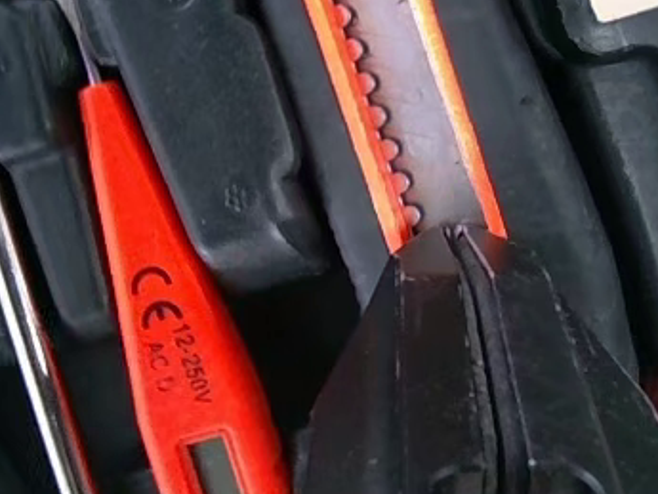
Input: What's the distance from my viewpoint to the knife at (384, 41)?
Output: 0.098 meters
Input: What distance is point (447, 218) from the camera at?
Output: 0.100 meters
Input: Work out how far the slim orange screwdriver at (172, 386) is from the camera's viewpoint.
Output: 0.102 meters
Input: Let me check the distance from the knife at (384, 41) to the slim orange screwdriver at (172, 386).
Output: 0.053 meters
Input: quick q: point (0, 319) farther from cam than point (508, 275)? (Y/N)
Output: Y
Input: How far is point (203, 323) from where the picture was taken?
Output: 0.101 meters
